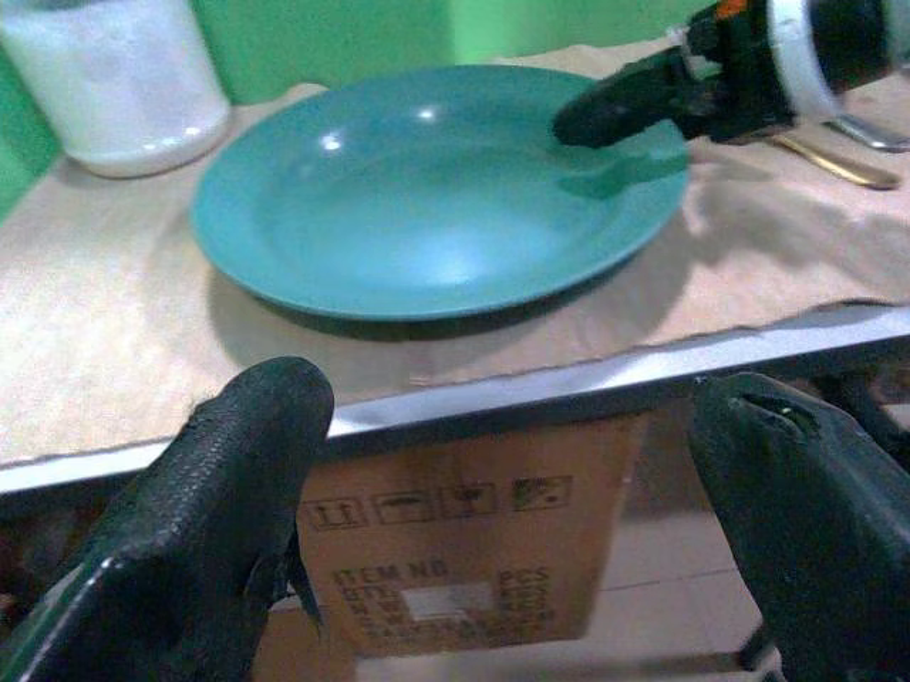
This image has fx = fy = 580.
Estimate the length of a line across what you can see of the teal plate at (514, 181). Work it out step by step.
True span ≈ 22.7 cm
Opposite edges: (195, 231), (687, 155)
Span in the image = sqrt((687 - 195)^2 + (231 - 155)^2) = 498 px
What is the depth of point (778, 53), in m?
0.222
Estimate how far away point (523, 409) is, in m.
0.228
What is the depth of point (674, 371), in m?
0.227
